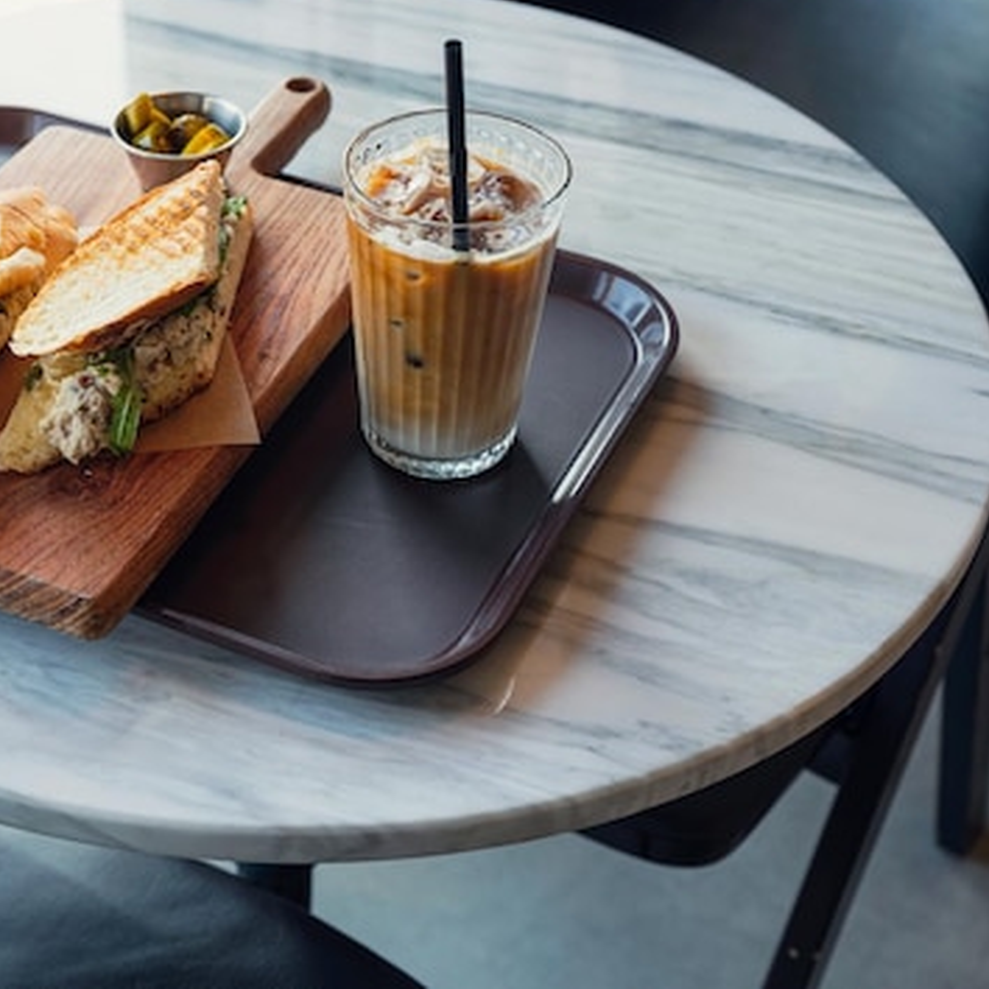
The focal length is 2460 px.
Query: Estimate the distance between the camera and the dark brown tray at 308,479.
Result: Its depth is about 100.6 cm.
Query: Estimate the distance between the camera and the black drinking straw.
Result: Its depth is about 95.3 cm.
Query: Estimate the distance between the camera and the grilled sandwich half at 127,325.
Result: Its depth is about 96.4 cm.
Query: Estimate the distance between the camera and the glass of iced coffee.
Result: Its depth is about 95.4 cm.
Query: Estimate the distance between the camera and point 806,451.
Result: Its depth is about 100.7 cm.
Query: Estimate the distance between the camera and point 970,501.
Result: Its depth is about 98.0 cm.
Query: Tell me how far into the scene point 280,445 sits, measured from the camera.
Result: It's roughly 102.3 cm from the lens.
